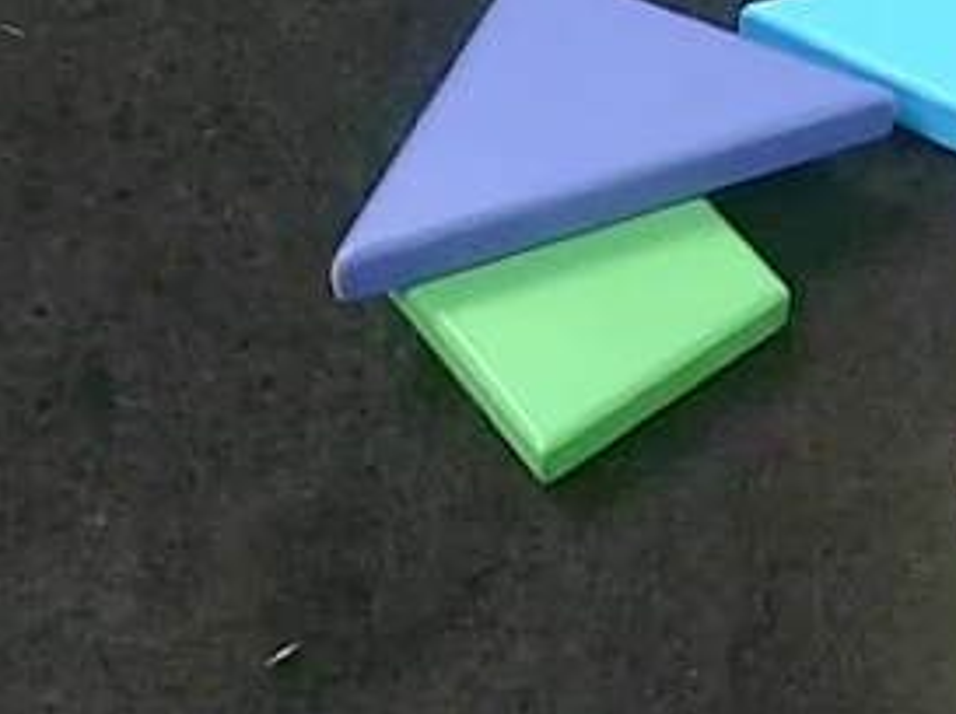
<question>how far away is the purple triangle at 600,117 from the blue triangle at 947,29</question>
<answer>Around 45 millimeters.</answer>
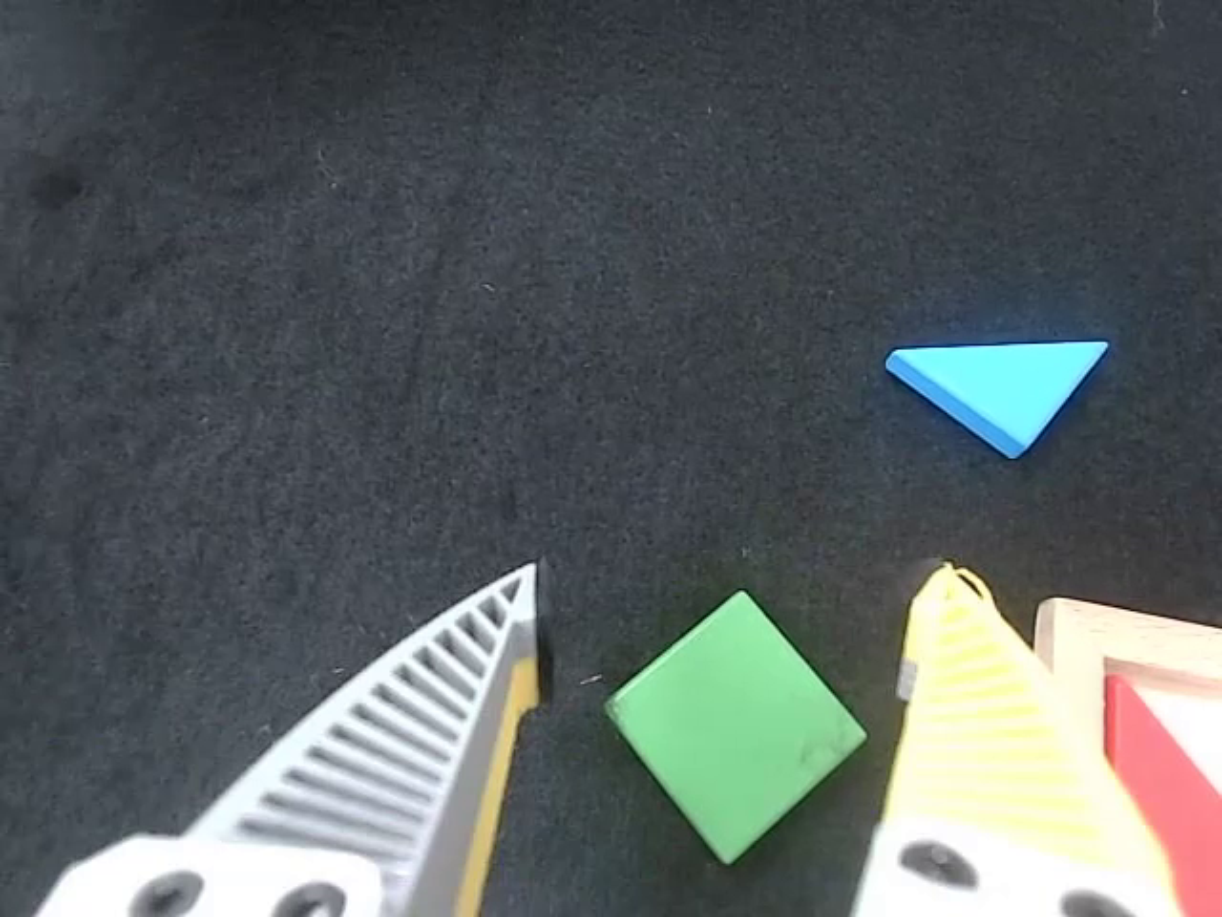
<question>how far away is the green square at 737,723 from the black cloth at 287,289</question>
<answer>Around 141 millimeters.</answer>
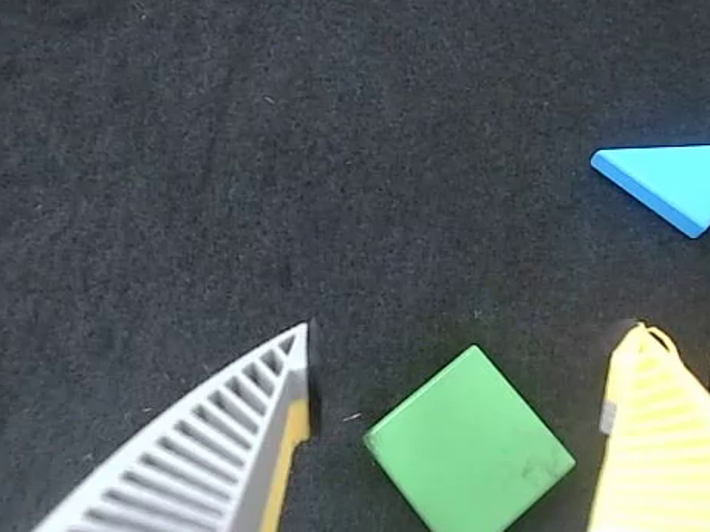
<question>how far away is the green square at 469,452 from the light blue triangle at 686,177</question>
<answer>Around 93 millimeters.</answer>
